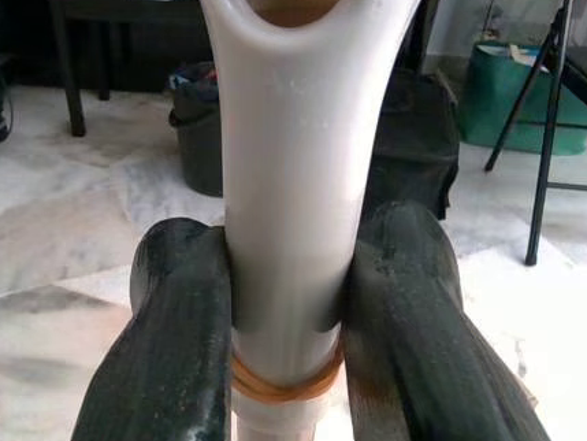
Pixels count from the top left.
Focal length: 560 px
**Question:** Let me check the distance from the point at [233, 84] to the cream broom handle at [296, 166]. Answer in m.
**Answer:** 0.013m

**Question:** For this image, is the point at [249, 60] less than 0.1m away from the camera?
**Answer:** yes

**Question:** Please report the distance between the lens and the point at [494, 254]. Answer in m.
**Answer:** 1.313m

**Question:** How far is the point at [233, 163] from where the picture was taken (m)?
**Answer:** 0.080m

